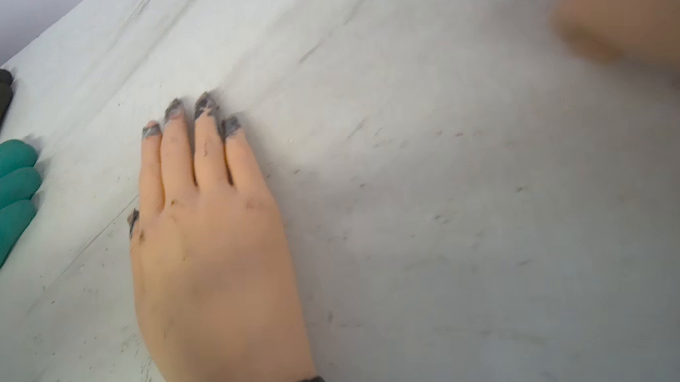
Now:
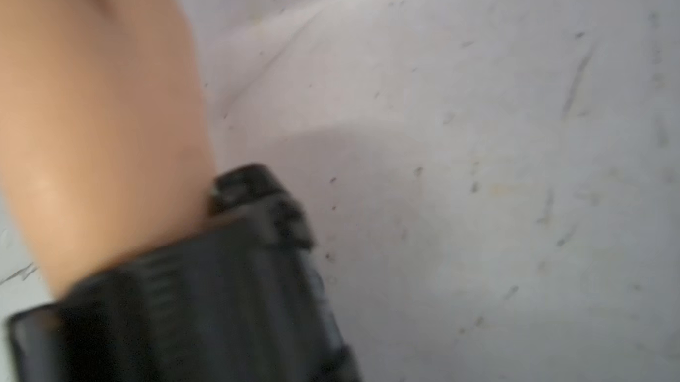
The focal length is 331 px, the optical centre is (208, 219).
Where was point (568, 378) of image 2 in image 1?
out of view
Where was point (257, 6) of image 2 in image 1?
[25, 349]
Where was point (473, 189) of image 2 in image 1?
out of view
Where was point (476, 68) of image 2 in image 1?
out of view
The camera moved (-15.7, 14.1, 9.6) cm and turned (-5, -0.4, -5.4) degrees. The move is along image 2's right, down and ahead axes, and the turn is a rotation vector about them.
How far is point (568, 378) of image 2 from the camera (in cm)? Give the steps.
Same point in image 1: out of view, so can't triangulate
Depth by eye ≈ 7.4 cm
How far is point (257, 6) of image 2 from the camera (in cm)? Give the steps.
Same point in image 1: (25, 349)
Lens distortion: small, but non-square pixels can throw off triangulation
Depth by eye ≈ 14.7 cm
